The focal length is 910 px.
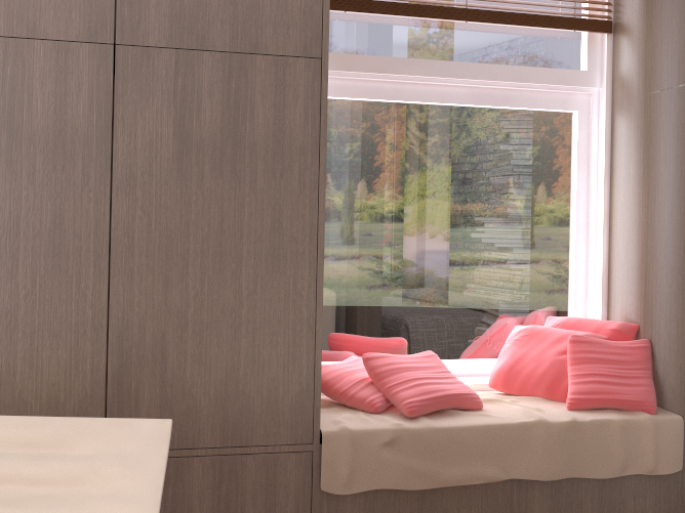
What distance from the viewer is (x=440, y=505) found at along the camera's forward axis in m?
3.25

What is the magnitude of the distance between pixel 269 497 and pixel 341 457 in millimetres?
276

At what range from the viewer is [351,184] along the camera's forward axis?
386cm

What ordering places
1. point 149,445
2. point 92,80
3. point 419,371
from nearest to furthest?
point 149,445
point 92,80
point 419,371

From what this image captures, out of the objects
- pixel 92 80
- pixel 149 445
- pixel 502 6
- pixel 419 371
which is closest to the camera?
pixel 149 445

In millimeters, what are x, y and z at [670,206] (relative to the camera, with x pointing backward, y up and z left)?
(-3528, 197, -1291)

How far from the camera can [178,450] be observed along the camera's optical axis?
3.04m

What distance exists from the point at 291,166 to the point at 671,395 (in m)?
1.74

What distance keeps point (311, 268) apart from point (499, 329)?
126 centimetres

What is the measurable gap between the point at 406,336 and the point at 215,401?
3.72 ft

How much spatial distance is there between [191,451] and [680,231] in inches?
78.2

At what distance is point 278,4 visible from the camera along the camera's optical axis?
305 centimetres

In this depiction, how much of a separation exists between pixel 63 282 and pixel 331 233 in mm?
1256

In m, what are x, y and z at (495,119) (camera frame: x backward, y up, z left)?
(-3.99, 0.61, -0.68)

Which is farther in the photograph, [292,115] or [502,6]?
[502,6]

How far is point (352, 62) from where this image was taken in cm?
376

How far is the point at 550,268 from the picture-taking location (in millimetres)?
4077

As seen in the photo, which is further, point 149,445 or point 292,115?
point 292,115

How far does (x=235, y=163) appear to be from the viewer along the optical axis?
304 cm

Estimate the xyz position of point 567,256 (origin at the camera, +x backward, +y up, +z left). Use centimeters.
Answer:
(-409, 0, -102)

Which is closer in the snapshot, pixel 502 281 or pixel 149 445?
pixel 149 445

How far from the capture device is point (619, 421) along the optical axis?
3.37 m

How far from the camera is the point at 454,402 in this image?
3.40m
